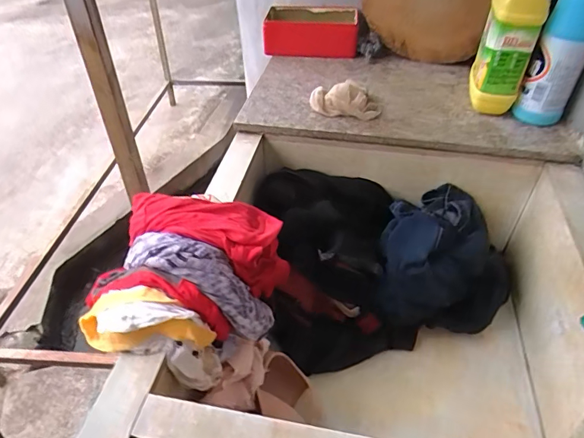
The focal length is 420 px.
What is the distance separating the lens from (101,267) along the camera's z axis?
1.77 metres

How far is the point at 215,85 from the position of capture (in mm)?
2627

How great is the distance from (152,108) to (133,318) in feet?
7.68

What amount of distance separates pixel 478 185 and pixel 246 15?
789 millimetres

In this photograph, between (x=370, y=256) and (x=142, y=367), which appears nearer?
(x=142, y=367)

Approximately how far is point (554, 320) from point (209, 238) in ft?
1.56

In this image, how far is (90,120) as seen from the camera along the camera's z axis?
241.3 cm

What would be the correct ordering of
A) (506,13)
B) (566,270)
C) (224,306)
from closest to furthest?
(224,306)
(566,270)
(506,13)

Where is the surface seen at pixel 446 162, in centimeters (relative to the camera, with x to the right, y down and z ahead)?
(25.4, -9.2, 68.9)

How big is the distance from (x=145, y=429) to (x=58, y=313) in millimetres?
1495

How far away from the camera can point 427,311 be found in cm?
61.7

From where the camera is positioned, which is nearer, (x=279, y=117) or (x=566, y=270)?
(x=566, y=270)

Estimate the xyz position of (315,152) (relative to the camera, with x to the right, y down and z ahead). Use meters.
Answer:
(0.040, -0.114, 0.716)

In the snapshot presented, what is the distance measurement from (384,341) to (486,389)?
0.16 meters

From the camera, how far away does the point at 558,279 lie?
1.918ft

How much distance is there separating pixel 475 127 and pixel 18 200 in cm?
203.5

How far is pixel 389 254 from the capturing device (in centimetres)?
65.6

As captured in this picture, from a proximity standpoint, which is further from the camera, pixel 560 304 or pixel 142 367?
pixel 560 304

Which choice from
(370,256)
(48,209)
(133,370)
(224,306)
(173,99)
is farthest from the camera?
(173,99)

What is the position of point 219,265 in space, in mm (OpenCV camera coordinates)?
(-80, 52, 465)

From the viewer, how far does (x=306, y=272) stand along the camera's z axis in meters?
0.65

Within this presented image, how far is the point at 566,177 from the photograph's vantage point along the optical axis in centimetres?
63.6

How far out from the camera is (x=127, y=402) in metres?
0.39
